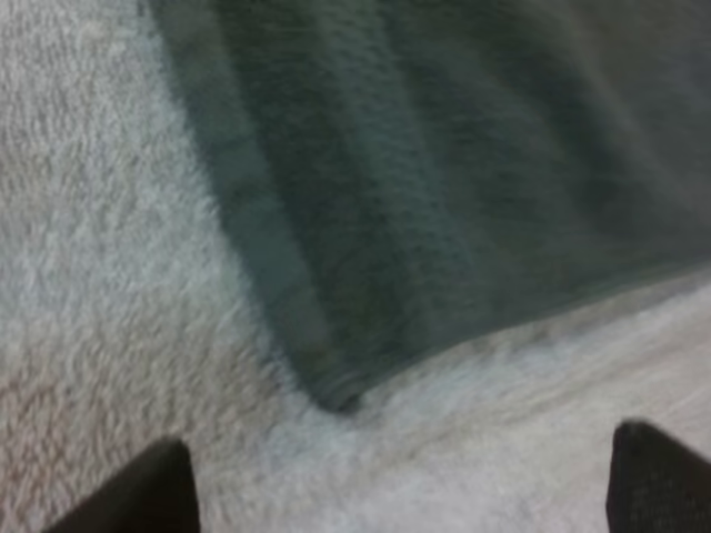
Prompt: Distance of the spot at (477, 94) from the lens (meters)?
Response: 0.219 meters

Prompt: Is the camera closer to the spot at (623, 365) than to the spot at (313, 214)? (yes/no)
Response: No

Prompt: Does the spot at (517, 224) or the spot at (334, 398) sit farther from the camera?
Response: The spot at (517, 224)

Prompt: How far are the spot at (507, 404) and the spot at (334, 398) from each other (meters)?
Response: 0.063 meters

Prompt: Depth reading at the spot at (419, 422) (meters)?
Response: 0.209 meters

Prompt: Work out how far the spot at (507, 404) is from the camera's viewpoint. Answer in meters.
Response: 0.225 meters

